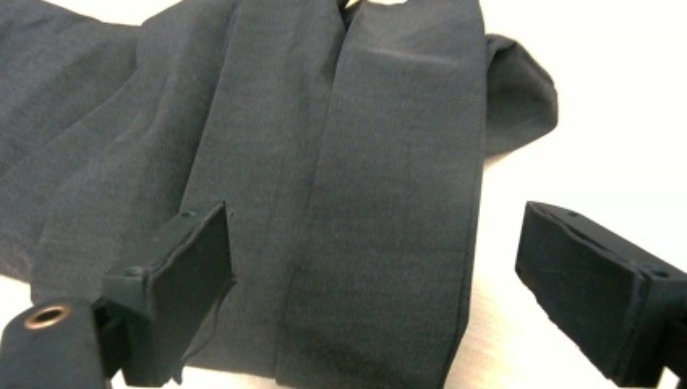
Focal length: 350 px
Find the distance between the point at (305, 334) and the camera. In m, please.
0.112 metres
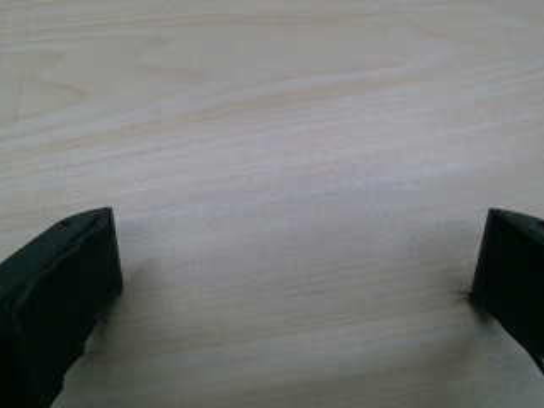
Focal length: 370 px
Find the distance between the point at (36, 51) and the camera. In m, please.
0.155 metres
